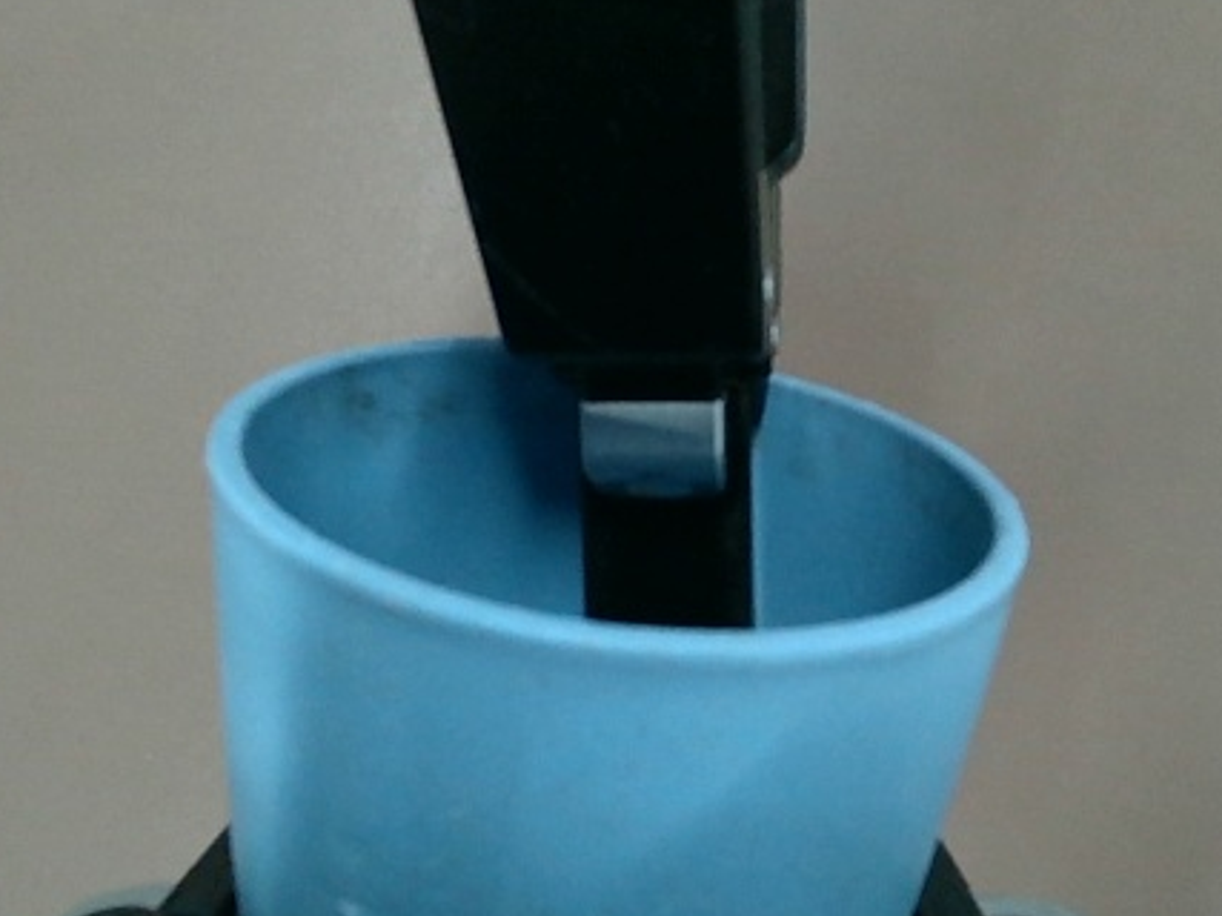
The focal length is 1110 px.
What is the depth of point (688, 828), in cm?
8.8
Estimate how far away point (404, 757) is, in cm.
8.6
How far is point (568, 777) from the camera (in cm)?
8.5
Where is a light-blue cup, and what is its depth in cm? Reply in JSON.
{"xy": [562, 863], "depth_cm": 8.8}
